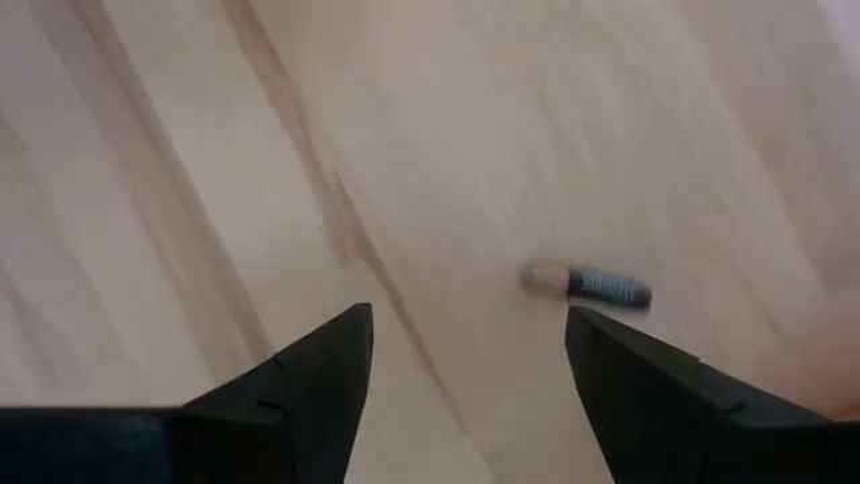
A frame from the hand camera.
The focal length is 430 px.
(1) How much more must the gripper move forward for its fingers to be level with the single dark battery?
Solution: Approximately 1.7 in.
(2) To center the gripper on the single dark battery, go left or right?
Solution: Right.
